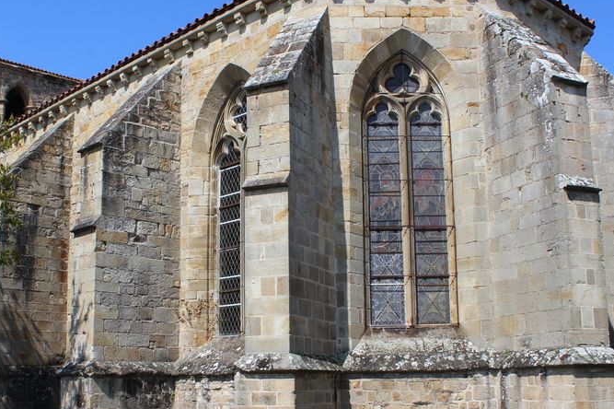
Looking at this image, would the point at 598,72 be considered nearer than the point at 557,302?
No

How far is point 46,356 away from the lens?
50.3ft

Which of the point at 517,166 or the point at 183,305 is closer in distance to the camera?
the point at 517,166

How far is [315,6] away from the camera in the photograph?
1297 centimetres

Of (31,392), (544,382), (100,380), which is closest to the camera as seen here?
(544,382)

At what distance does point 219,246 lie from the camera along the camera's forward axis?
14.2 metres

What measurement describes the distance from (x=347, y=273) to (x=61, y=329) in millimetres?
7010

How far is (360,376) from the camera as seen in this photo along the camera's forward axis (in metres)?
11.7

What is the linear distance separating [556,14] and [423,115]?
332cm

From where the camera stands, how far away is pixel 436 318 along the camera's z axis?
1230 cm

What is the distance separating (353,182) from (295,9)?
322cm

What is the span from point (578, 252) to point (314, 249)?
375cm

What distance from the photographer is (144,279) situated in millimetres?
13725

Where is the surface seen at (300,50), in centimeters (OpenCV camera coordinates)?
(-11, -240, 1184)

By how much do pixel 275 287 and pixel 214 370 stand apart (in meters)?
2.78

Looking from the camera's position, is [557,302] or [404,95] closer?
[557,302]

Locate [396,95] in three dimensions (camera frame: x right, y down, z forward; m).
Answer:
(1.52, -1.86, 13.07)

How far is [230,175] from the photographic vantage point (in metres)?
14.5

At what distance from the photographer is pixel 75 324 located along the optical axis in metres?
13.1

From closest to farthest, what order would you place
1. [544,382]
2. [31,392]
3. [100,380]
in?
1. [544,382]
2. [100,380]
3. [31,392]

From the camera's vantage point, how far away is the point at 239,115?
47.4 ft

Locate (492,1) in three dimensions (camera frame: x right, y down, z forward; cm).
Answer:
(312, -341, 1301)

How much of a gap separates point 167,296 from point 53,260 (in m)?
3.57
